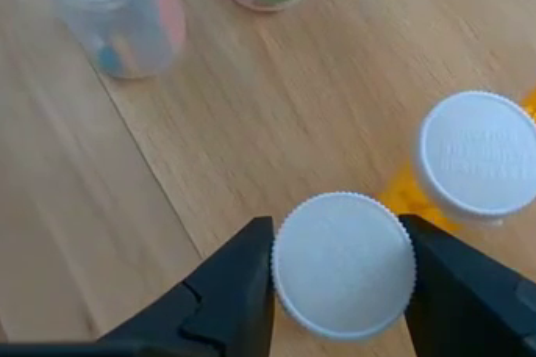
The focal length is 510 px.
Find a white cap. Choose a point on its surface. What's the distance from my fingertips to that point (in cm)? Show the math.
Where the fingertips would meet: pixel (343, 236), depth: about 10.9 cm
White cap: pixel (341, 256), depth: about 8.9 cm
Forward = object depth - fingertip depth = 8.9 - 10.9 = -2.0 cm
Right of the fingertips: about -0.2 cm
Down from the fingertips: about 0.0 cm
Distance = sqrt(forward^2 + right^2 + down^2) = sqrt((-2.0)^2 + (-0.2)^2 + 0.0^2) = 2.0 cm
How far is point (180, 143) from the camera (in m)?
0.16
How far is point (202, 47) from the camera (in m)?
0.17
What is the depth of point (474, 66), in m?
0.17
